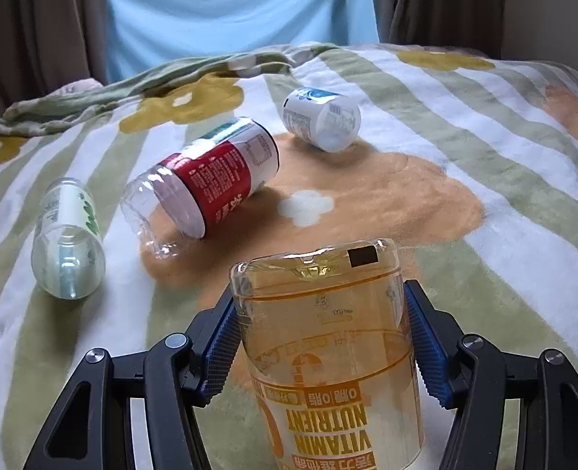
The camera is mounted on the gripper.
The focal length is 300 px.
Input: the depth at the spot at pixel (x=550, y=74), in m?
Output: ~0.375 m
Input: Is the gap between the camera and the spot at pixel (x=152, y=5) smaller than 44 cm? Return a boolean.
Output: false
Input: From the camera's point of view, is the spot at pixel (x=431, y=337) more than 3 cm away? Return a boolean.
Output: true
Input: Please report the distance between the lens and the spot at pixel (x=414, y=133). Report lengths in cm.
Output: ~30.1 cm
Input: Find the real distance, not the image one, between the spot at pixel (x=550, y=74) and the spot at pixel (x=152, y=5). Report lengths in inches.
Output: ~47.7 in
